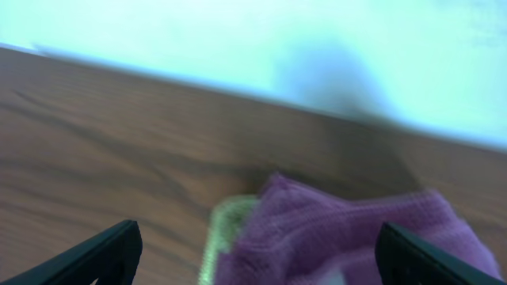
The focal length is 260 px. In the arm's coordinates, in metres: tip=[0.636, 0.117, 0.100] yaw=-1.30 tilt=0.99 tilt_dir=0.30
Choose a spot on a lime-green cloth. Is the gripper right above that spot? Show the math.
Lime-green cloth: pixel (231, 212)
Going straight down, the gripper lands at: (257, 252)
Gap right in the image ≈ -0.019 m
Gap up in the image ≈ 0.031 m
Image right, in the arm's axes = (cos(yaw), sin(yaw)) = (cos(-1.30), sin(-1.30)) = (0.267, -0.964)
Image up, in the arm's axes = (-sin(yaw), cos(yaw)) = (0.964, 0.267)
Move = gap right × image right + gap up × image up = -0.019 × (0.267, -0.964) + 0.031 × (0.964, 0.267) = (0.025, 0.027) m
Target = tip + move = (0.636, 0.117) + (0.025, 0.027) = (0.661, 0.144) m
Length of the move = √(0.025² + 0.027²) = 0.037 m
Lined up (within 0.02 m)? 0.037 ≥ 0.02, so no
